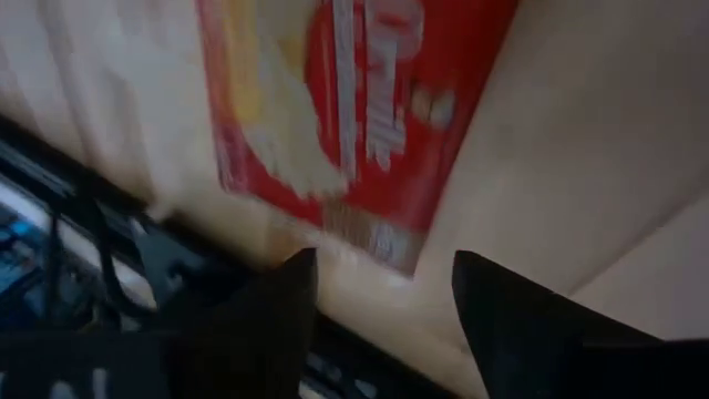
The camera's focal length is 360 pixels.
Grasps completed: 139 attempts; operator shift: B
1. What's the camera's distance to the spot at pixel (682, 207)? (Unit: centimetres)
11.0 cm
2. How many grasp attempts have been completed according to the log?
139 attempts
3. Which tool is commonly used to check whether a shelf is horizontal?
A spirit level
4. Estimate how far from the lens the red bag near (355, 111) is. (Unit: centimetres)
11.9 cm
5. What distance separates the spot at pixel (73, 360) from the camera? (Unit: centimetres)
3.4 cm
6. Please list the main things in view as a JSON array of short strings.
["red packet", "pale wooden-looking surface", "black gripper fingers", "black bar-like edge"]
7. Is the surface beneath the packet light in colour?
Yes, the surface beneath the packet is a light, pale tan colour.
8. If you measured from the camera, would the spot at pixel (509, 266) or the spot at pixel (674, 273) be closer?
The spot at pixel (674, 273)
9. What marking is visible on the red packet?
The red packet bears blurred, pale lettering alongside a yellow and cream graphic.
